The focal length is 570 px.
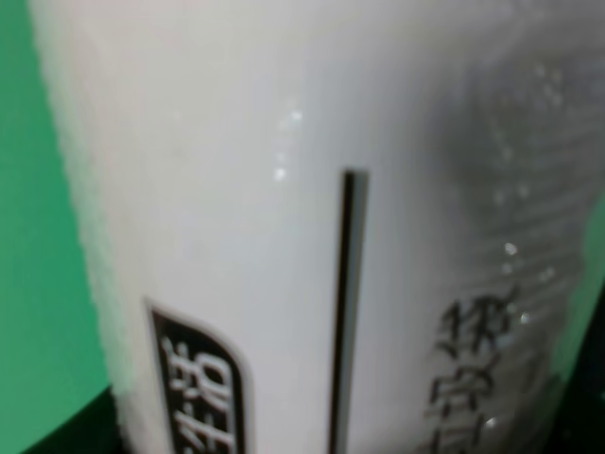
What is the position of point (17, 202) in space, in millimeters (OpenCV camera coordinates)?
(-110, -8, 225)

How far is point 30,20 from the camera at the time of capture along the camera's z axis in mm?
216

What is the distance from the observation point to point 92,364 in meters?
0.232

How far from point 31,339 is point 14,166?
2.67 inches

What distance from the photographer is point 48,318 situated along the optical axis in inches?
9.02

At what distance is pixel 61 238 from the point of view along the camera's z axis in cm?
22.7

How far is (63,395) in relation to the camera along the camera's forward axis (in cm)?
23.2

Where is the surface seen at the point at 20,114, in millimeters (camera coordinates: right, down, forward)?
(-108, -42, 223)

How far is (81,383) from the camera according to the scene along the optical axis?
23.2 cm

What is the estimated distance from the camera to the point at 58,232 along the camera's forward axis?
227 millimetres

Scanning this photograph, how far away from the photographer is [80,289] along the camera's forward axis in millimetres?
229

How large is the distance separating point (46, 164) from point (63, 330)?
0.066 m

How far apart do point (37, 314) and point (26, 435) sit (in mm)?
50

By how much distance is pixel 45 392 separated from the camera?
0.760 feet

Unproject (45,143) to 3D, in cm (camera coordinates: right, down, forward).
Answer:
(-9.8, -3.1, 22.4)
